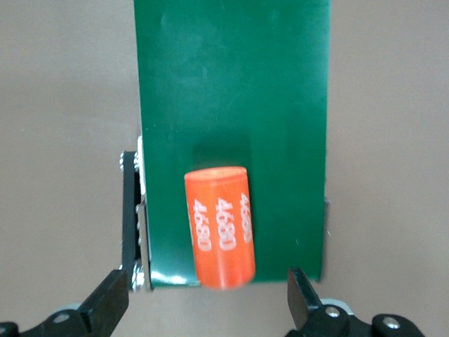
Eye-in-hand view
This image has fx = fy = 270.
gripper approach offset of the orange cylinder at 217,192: 0.034 m
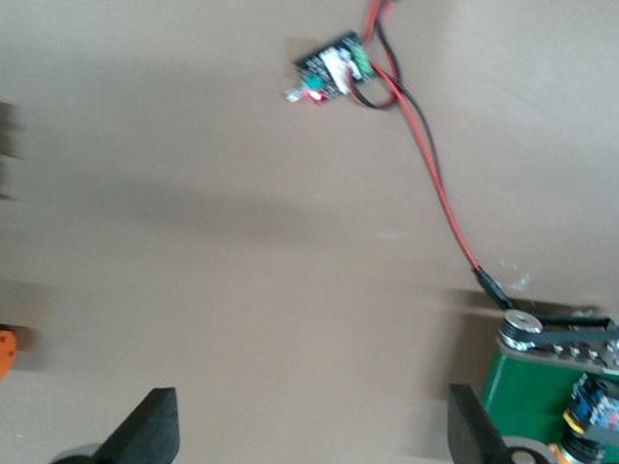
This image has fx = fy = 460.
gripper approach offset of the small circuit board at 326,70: 0.180 m
